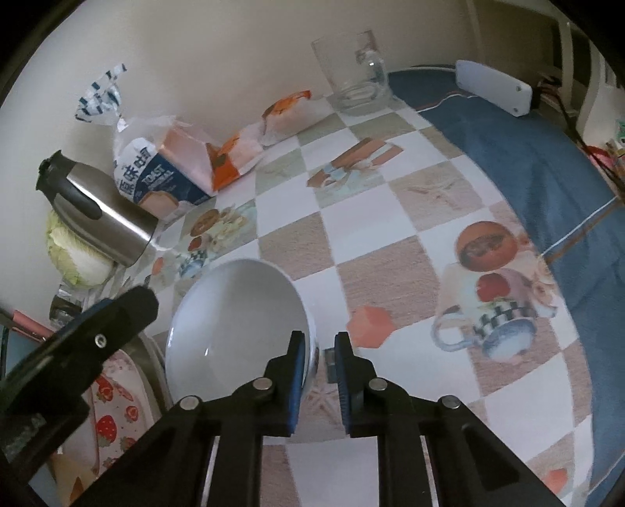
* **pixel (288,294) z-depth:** 140 mm
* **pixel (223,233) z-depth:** 259 mm
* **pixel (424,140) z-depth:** 203 mm
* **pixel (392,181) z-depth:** 196 mm
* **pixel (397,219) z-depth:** 178 mm
